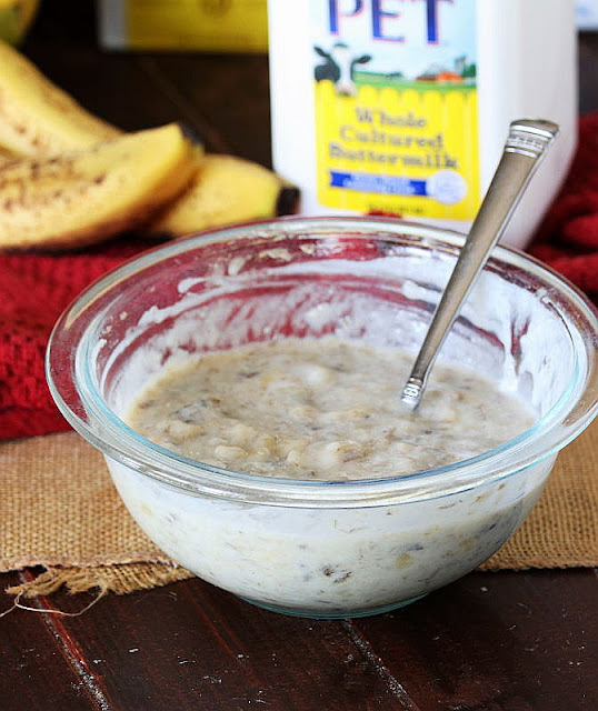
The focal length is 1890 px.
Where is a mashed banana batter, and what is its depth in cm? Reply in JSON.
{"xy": [322, 410], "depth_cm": 67.0}
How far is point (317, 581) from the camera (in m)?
0.609
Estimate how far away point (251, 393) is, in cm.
68.7
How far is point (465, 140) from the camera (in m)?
0.804
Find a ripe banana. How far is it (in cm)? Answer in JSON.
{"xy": [226, 197], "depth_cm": 85.2}
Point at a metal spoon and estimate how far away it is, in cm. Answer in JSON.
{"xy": [481, 239], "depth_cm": 67.4}
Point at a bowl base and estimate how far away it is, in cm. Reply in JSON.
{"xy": [331, 611], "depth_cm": 62.9}
